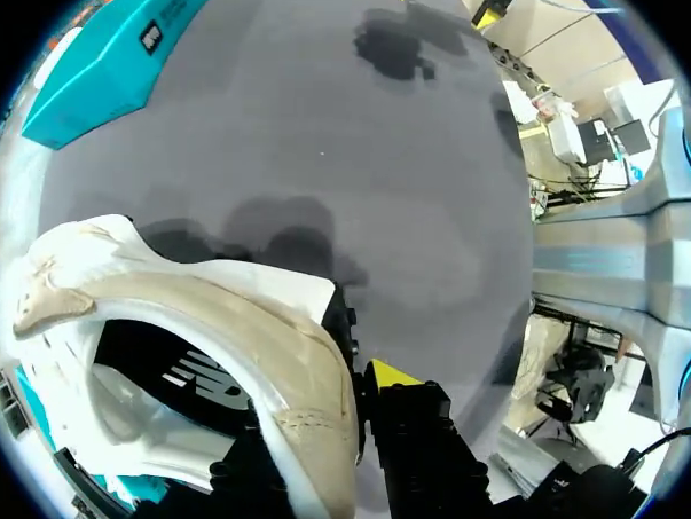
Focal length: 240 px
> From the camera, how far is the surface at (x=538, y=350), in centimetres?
Estimated at 133.6 cm.
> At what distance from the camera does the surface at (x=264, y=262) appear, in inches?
Roughly 10.2 in from the viewpoint.
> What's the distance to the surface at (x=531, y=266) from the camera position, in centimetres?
It's about 33.4 cm away.
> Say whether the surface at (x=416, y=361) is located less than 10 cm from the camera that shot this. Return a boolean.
false
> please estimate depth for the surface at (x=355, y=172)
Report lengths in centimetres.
About 27.4 cm.
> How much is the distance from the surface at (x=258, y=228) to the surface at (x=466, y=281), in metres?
roughly 0.278 m
